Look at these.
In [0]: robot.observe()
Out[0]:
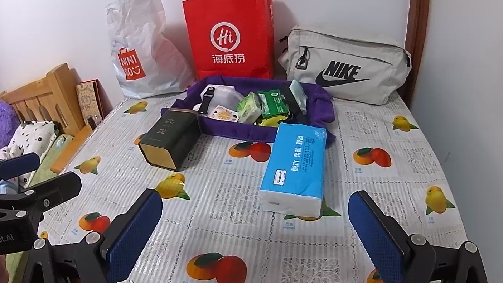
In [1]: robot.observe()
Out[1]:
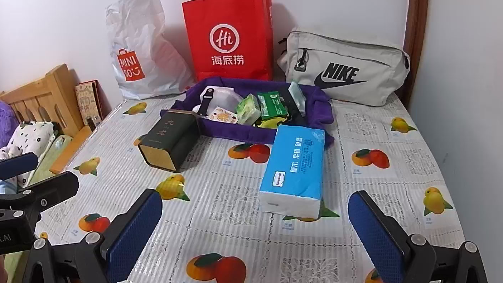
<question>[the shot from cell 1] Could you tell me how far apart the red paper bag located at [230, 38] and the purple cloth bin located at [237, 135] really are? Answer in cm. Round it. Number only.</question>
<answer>28</answer>
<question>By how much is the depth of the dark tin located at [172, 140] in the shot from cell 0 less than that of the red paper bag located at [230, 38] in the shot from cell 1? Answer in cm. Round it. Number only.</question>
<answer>18</answer>
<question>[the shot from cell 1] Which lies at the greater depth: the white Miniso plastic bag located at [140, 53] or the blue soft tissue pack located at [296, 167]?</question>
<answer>white Miniso plastic bag</answer>
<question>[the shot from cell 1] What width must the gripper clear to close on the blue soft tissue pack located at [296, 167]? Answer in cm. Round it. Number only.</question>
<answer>9</answer>
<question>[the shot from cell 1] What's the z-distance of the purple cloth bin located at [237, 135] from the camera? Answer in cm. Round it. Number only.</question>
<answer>46</answer>
